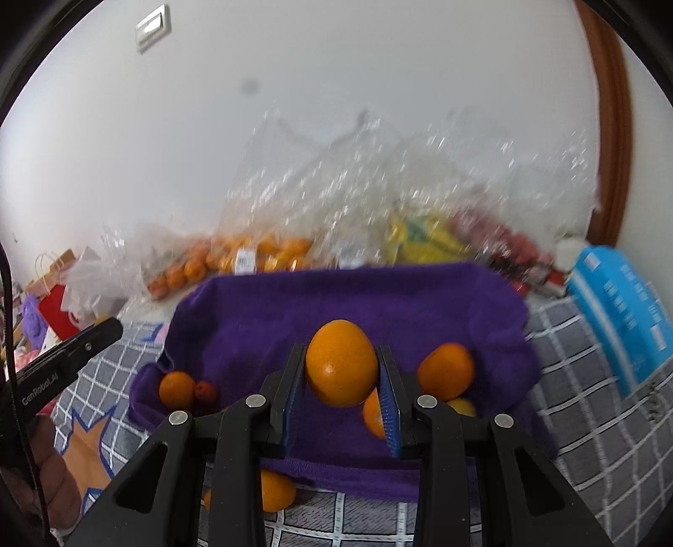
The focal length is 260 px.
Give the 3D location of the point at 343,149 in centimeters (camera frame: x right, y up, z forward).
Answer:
(0.2, 18.7, 31.8)

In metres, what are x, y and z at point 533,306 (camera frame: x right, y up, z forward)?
(0.205, -0.021, 0.221)

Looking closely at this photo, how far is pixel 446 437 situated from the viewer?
0.060m

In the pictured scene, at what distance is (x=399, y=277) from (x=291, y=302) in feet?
0.414

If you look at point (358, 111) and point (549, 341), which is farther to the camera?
point (358, 111)

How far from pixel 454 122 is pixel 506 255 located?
163 millimetres

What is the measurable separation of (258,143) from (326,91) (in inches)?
4.98

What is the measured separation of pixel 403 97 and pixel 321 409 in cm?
38.6

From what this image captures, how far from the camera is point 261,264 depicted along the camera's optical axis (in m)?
0.341

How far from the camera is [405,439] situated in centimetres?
6.6

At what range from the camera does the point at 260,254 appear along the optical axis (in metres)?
0.351

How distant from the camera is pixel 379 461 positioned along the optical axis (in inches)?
5.90

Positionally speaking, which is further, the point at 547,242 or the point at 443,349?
the point at 547,242

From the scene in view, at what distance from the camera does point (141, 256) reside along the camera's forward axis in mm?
299

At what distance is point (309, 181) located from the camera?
331 millimetres

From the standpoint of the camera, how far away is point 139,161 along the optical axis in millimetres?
358

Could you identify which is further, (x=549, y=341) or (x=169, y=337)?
(x=169, y=337)
